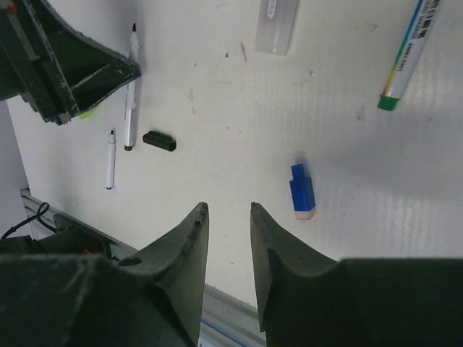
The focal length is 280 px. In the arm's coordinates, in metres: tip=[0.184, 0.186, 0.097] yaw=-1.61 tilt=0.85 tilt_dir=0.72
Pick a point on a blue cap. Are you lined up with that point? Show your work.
Blue cap: at (301, 183)
Where the gripper would land if lowered straight down: (292, 176)
Offset right in the image ≈ 0.007 m
Offset up in the image ≈ -0.003 m
Image right, in the arm's axes = (cos(yaw), sin(yaw)) = (cos(-1.61), sin(-1.61)) = (-0.039, -0.999)
Image up, in the arm's axes = (-sin(yaw), cos(yaw)) = (0.999, -0.039)
Move = offset right × image right + offset up × image up = 0.007 × (-0.039, -0.999) + (-0.003) × (0.999, -0.039) = (-0.003, -0.007) m
Target = tip + move = (0.184, 0.186) + (-0.003, -0.007) = (0.181, 0.179) m
Distance to move = √((-0.003)² + (-0.007)²) = 0.008 m
Lined up (within 0.02 m)? 0.008 < 0.02, so yes
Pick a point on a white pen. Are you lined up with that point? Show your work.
White pen: at (131, 100)
Where the gripper would land if lowered straight down: (292, 176)
Offset right in the image ≈ -0.196 m
Offset up in the image ≈ 0.047 m
Image right, in the arm's axes = (cos(yaw), sin(yaw)) = (cos(-1.61), sin(-1.61)) = (-0.039, -0.999)
Image up, in the arm's axes = (-sin(yaw), cos(yaw)) = (0.999, -0.039)
Move = offset right × image right + offset up × image up = -0.196 × (-0.039, -0.999) + 0.047 × (0.999, -0.039) = (0.055, 0.194) m
Target = tip + move = (0.184, 0.186) + (0.055, 0.194) = (0.239, 0.380) m
Distance to move = √(0.055² + 0.194²) = 0.202 m
Lined up (within 0.02 m)? 0.202 ≥ 0.02, so no
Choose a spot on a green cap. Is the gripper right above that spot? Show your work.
Green cap: at (388, 104)
Where the gripper would land if lowered straight down: (292, 176)
Offset right in the image ≈ 0.054 m
Offset up in the image ≈ 0.053 m
Image right, in the arm's axes = (cos(yaw), sin(yaw)) = (cos(-1.61), sin(-1.61)) = (-0.039, -0.999)
Image up, in the arm's axes = (-sin(yaw), cos(yaw)) = (0.999, -0.039)
Move = offset right × image right + offset up × image up = 0.054 × (-0.039, -0.999) + 0.053 × (0.999, -0.039) = (0.051, -0.056) m
Target = tip + move = (0.184, 0.186) + (0.051, -0.056) = (0.235, 0.130) m
Distance to move = √(0.051² + (-0.056)²) = 0.076 m
Lined up (within 0.02 m)? 0.076 ≥ 0.02, so no
